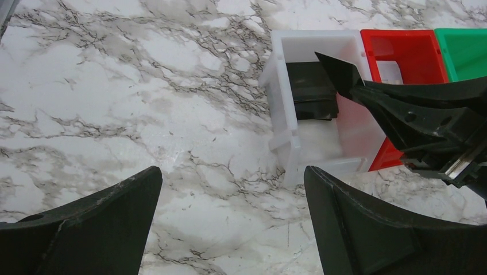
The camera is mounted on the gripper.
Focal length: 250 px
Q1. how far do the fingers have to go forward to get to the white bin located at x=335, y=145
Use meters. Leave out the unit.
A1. 0.143

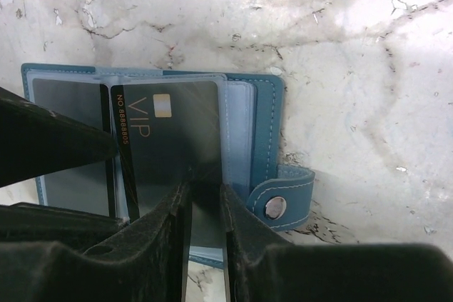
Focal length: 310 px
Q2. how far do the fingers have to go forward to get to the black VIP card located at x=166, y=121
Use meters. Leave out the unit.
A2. 0.025

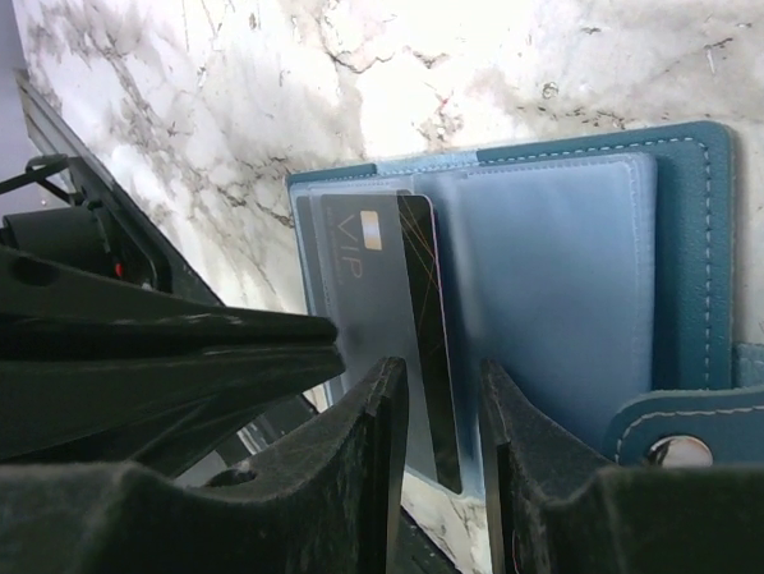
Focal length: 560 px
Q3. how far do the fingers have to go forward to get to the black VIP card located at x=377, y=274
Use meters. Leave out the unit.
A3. 0.030

